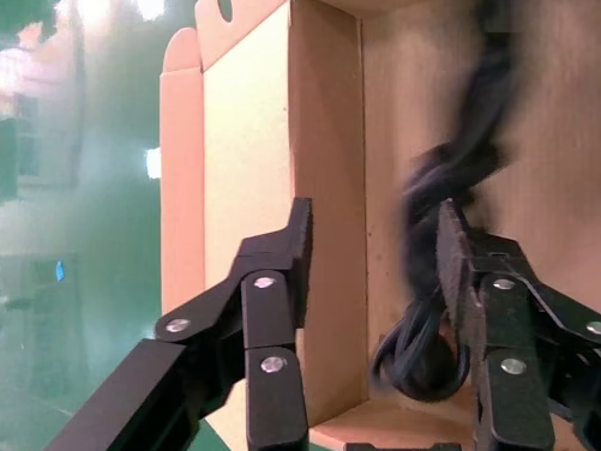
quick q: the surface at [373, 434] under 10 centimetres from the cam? no
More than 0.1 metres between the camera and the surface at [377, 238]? yes
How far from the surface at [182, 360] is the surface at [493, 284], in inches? 2.8
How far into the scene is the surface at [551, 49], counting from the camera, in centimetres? 22.5
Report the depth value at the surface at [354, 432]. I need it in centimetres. 26.4
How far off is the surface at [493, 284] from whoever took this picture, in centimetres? 11.8
